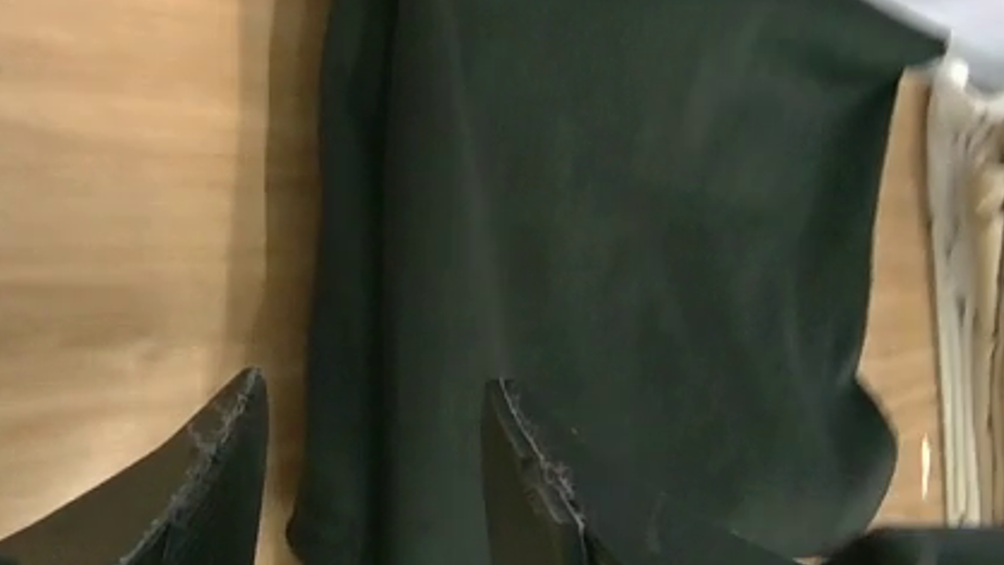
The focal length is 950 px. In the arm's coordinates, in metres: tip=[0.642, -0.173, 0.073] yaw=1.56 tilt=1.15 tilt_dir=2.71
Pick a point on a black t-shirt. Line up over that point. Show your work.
Black t-shirt: pixel (592, 222)
Going straight down, the gripper lands at: (213, 387)
Gap right in the image ≈ 0.098 m
Gap up in the image ≈ 0.041 m
Image right, in the arm's axes = (cos(yaw), sin(yaw)) = (cos(1.56), sin(1.56)) = (0.011, 1.000)
Image up, in the arm's axes = (-sin(yaw), cos(yaw)) = (-1.000, 0.011)
Move = gap right × image right + gap up × image up = 0.098 × (0.011, 1.000) + 0.041 × (-1.000, 0.011) = (-0.040, 0.098) m
New position = tip + move = (0.642, -0.173) + (-0.040, 0.098) = (0.602, -0.075) m
Length of the move = √((-0.040)² + 0.098²) = 0.106 m
Lined up to begin with (within 0.02 m)? 0.106 ≥ 0.02, so no
